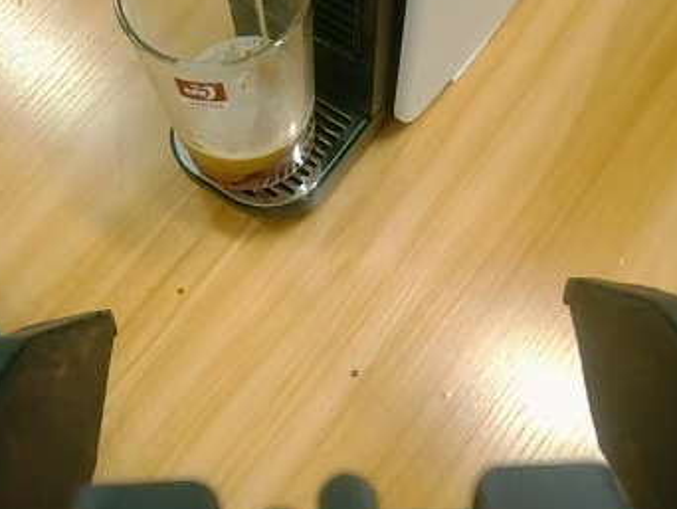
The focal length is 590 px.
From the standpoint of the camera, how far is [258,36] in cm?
30.0

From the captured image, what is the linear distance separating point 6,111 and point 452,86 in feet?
0.816

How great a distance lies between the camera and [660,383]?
8.8cm

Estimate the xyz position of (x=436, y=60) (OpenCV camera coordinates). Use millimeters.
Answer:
(48, -93, 309)

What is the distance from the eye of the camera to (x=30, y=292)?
0.296m

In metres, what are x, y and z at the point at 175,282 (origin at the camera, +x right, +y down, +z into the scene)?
(-0.083, 0.014, 0.298)

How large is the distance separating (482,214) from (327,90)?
0.330ft

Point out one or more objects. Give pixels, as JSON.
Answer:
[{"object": "glass", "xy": [218, 50]}]

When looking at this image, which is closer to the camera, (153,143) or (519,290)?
(519,290)

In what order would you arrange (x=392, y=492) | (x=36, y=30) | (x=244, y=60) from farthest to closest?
(x=36, y=30), (x=392, y=492), (x=244, y=60)

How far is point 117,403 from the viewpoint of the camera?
27.2 centimetres

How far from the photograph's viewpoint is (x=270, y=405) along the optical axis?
0.889ft

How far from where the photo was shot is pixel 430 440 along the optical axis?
0.264 m

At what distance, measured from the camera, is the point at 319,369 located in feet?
0.915

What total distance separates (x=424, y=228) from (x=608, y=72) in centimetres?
14.5

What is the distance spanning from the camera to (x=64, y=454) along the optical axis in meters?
0.092

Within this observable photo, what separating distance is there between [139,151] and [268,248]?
9.2 cm

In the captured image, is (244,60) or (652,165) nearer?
(244,60)
